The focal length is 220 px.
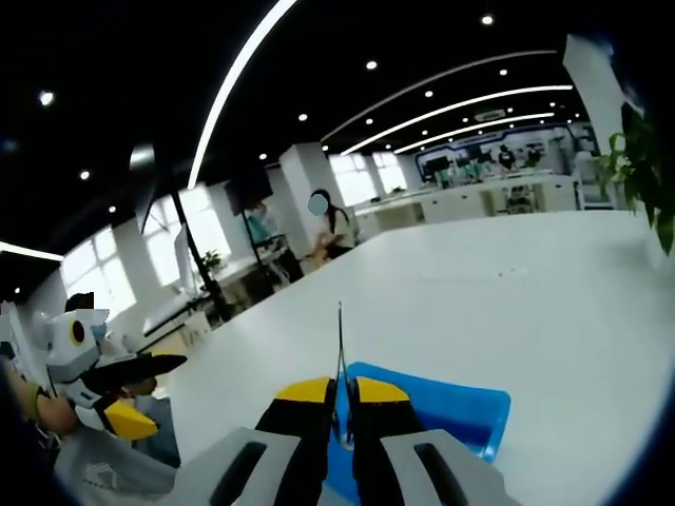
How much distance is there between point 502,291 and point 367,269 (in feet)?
1.402

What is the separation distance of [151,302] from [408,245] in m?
4.194

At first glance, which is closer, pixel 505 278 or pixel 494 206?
pixel 505 278

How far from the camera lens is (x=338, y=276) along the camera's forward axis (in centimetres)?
72.9

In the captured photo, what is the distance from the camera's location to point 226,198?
151.45 inches

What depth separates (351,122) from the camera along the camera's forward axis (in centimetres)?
368.5

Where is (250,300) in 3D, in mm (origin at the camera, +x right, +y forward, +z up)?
(-1158, 2695, -396)

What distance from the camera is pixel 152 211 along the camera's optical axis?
2.881m

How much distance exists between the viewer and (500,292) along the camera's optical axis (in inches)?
12.63

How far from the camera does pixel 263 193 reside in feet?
5.508

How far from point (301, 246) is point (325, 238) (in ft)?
8.205

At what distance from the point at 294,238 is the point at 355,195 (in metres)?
1.903

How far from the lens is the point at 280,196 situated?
4423 mm

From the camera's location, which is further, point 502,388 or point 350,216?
point 350,216

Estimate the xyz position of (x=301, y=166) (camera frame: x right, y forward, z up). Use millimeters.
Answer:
(-720, 3733, 1913)

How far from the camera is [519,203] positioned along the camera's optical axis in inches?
113.22

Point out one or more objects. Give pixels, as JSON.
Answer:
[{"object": "tweezers", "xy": [340, 342]}]

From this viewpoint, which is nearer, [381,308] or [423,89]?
[381,308]
